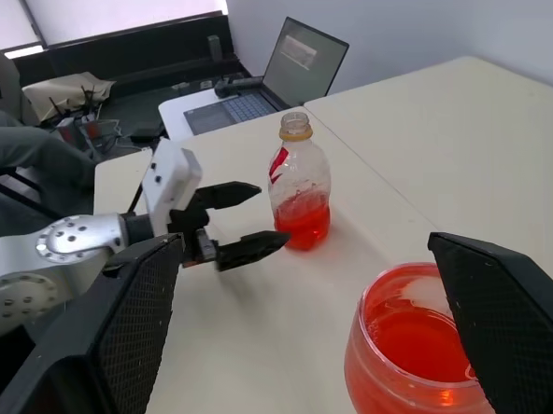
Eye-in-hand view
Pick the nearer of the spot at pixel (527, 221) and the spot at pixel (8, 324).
spot at pixel (8, 324)
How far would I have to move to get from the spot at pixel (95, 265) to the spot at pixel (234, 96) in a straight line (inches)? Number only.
35.1
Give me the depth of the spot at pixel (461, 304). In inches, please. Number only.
3.5
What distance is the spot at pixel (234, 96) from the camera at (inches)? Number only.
42.8
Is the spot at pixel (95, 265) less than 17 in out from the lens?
Yep
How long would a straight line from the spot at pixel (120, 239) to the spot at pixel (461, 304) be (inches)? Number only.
10.2
